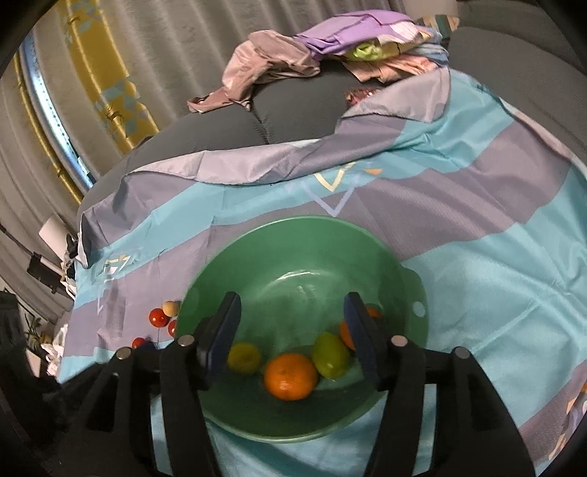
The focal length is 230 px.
1. Measure the straight-line distance from point <219, 349> to point <244, 412>. (in inches) Just the number.
4.5
2. What's the distance to point <447, 123> from the camera position, in inches? Just the number.
14.2
3. At what distance from the camera does point <476, 244> appear, in inches? Just the number.
8.6
4. Nearer to camera: point <285, 313>, or point <301, 422>?
point <301, 422>
5. What's the depth of point <244, 412> in this frame, in inches? Just the number.
5.5
6. Straight-line distance, point <364, 340> to point <447, 123>, in inches? Just the number.
20.1
7. Find the distance between point <364, 340> and the camera. (in inches) Just the number.
3.4
